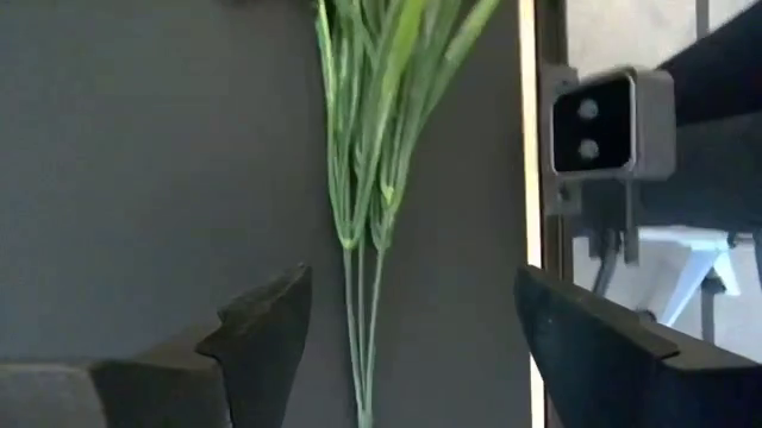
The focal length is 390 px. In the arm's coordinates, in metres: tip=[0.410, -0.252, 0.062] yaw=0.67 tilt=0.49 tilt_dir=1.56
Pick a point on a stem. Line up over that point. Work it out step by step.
Stem: at (348, 251)
Spot straight below the gripper: (362, 265)
Gap right in the picture: about -0.007 m
Gap up in the picture: about 0.006 m
Picture right, in the arm's axes = (cos(yaw), sin(yaw)) = (cos(0.67), sin(0.67)) = (0.784, 0.621)
Picture up, in the arm's axes = (-sin(yaw), cos(yaw)) = (-0.621, 0.784)
Move = gap right * picture right + gap up * picture up = -0.007 * (0.784, 0.621) + 0.006 * (-0.621, 0.784) = (-0.009, 0.000) m
Goal = tip + move = (0.410, -0.252) + (-0.009, 0.000) = (0.401, -0.252) m
Distance to move = sqrt((-0.009)^2 + 0.000^2) = 0.009 m
Already lined up (within 0.02 m)? 0.009 < 0.02, so yes
